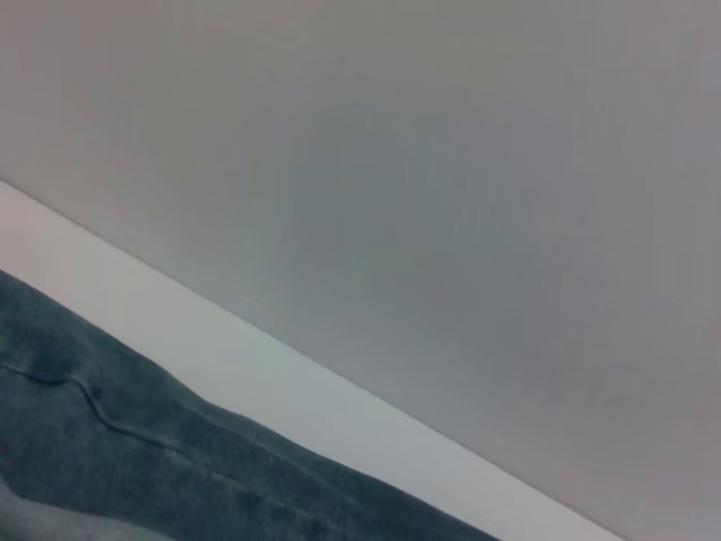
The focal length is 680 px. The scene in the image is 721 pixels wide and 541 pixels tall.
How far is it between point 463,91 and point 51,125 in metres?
0.317

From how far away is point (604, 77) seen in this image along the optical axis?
10.74 inches

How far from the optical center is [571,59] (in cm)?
27.7

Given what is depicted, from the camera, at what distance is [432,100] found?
315mm

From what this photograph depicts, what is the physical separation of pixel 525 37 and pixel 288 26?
0.124 metres

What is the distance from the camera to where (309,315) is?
40.2 centimetres

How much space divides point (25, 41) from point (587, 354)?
41.4 centimetres

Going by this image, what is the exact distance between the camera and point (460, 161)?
1.041 ft

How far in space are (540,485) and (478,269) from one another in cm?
11.8

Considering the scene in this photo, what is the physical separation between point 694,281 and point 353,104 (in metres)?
0.175

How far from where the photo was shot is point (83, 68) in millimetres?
442

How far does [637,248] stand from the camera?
0.949 feet

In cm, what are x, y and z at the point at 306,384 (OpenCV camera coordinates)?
(-3.4, 6.2, 37.8)

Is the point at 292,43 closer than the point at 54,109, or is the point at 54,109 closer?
the point at 292,43

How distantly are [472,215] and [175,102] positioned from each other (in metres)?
0.198

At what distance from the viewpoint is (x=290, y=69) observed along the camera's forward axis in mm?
352

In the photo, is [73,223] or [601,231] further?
[73,223]

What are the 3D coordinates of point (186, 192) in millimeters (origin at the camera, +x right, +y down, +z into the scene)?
(-113, -50, 426)

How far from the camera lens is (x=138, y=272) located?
0.448 m

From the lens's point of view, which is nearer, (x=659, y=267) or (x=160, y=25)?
(x=659, y=267)

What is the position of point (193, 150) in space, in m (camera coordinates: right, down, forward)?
(-0.105, -0.073, 0.411)
